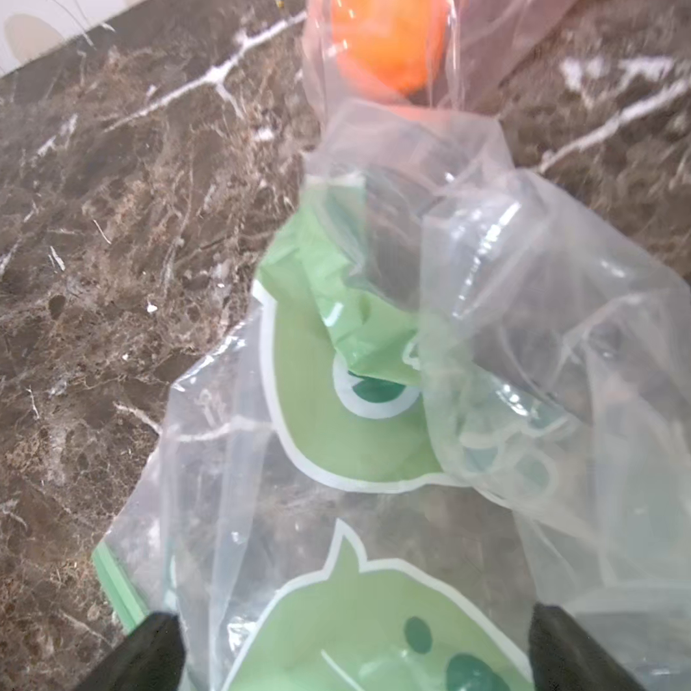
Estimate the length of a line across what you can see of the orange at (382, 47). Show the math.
Real size ≈ 4.8 cm
Edges: (334, 47), (444, 47)
Apparent size = 444 - 334 = 110 px
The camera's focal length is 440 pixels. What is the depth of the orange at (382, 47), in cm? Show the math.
Distance from the camera = focal length * real size / apparent size = 440 * 4.8 / 110 = 19.2 cm
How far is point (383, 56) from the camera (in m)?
0.186
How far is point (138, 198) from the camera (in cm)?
28.7
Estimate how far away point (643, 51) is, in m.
0.187
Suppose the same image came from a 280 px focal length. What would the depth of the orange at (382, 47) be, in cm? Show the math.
Distance from the camera = focal length * real size / apparent size = 280 * 4.8 / 110 = 12.2 cm
